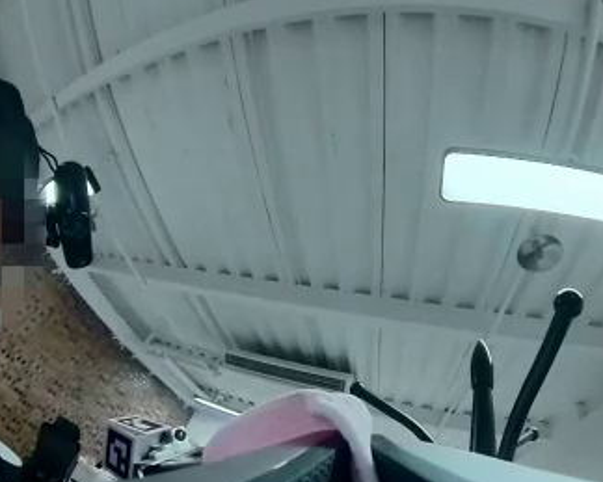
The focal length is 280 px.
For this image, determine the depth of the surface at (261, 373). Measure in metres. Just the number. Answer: 2.673
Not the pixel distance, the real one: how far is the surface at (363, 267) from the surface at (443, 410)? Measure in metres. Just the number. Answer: 2.154
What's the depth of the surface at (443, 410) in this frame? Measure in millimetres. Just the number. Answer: 2456
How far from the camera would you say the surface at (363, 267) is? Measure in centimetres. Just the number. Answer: 179.2
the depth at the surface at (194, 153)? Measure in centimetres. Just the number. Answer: 183.1
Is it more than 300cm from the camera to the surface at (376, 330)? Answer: no
